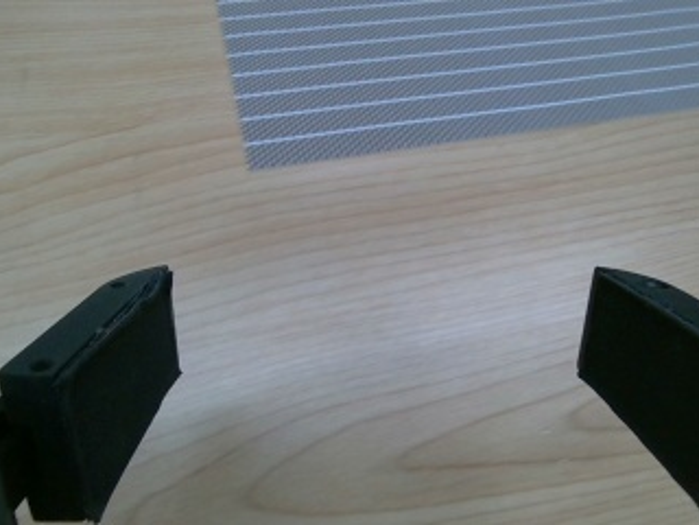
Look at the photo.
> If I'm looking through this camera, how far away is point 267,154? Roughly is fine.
17 cm
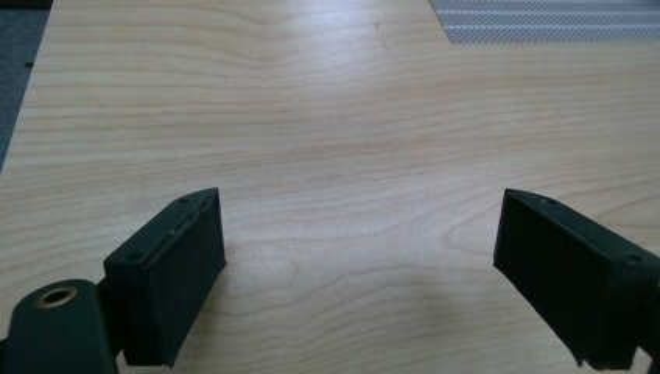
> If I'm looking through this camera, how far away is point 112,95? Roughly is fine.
13 cm
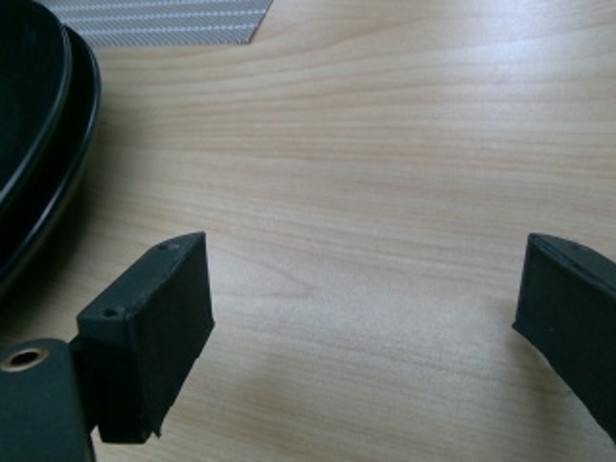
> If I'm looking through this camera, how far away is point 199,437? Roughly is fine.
11 cm
